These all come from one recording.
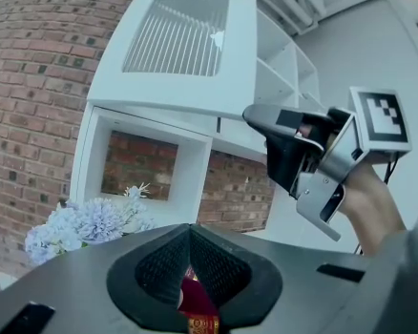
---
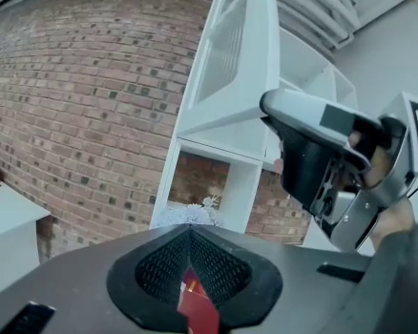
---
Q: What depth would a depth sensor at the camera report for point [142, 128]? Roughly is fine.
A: 62 cm
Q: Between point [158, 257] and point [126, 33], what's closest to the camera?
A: point [158, 257]
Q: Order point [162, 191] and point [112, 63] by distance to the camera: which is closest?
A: point [162, 191]
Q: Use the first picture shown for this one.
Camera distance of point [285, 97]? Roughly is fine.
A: 60 cm
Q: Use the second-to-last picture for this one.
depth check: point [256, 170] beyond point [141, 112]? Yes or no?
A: yes
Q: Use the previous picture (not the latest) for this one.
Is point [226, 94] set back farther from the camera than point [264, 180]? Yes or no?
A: no
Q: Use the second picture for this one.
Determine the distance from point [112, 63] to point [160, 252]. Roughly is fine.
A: 90 cm
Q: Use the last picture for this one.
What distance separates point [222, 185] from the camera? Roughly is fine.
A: 74 cm
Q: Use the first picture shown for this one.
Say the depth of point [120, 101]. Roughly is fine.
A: 21 cm
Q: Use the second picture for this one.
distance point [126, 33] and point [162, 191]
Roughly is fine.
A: 92 cm
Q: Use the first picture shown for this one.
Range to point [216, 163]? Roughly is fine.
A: 73 cm
